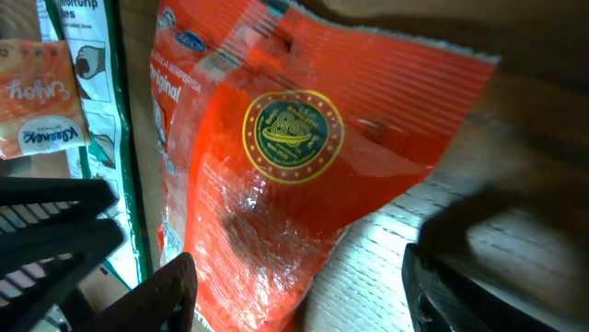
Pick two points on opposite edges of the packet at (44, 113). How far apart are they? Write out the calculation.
Physical span ≈ 7.2 cm
Opposite edges: (44, 43), (44, 152)
Apparent span = 152 - 43 = 109 px
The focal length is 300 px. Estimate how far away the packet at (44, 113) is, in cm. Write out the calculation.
Distance from the camera = focal length · physical span / apparent span = 300 · 7.2 / 109 = 19.8 cm
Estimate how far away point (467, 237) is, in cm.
8.7
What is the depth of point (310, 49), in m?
0.090
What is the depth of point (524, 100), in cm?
7.2
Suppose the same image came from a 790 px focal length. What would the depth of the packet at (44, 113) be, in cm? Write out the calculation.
Distance from the camera = focal length · physical span / apparent span = 790 · 7.2 / 109 = 52.2 cm
